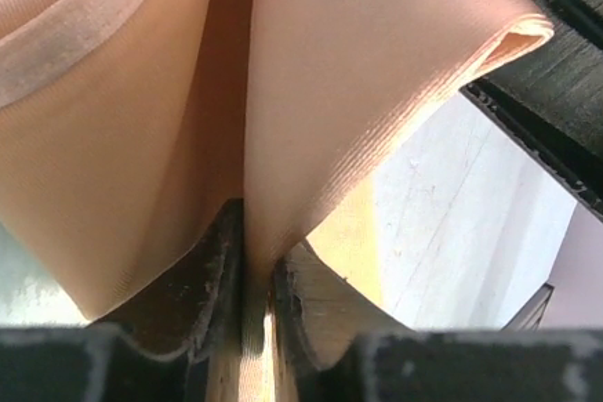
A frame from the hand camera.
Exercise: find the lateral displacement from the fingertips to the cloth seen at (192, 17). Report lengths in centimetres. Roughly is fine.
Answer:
1 centimeter left
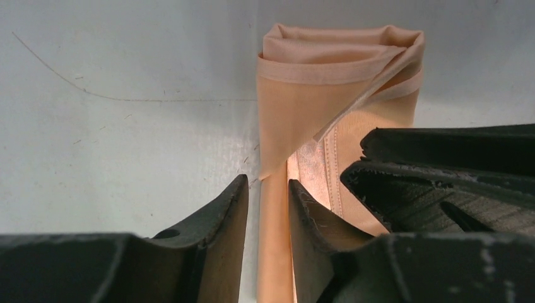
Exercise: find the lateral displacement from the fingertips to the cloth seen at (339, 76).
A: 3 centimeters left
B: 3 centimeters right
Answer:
B: 3 centimeters right
